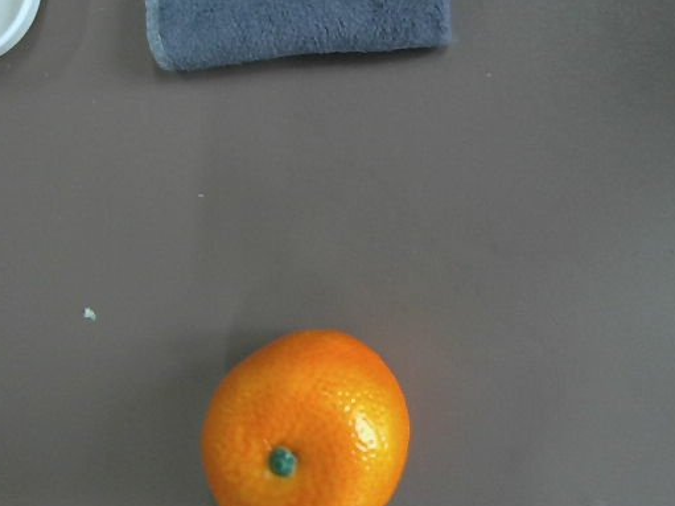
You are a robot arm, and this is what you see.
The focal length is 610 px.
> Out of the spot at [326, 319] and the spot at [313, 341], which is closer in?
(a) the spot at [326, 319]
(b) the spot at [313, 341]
b
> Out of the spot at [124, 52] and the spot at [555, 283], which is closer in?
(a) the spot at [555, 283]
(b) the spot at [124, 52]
a
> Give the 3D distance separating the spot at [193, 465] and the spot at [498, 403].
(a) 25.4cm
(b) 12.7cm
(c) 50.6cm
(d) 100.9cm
b
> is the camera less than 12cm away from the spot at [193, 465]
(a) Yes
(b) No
b
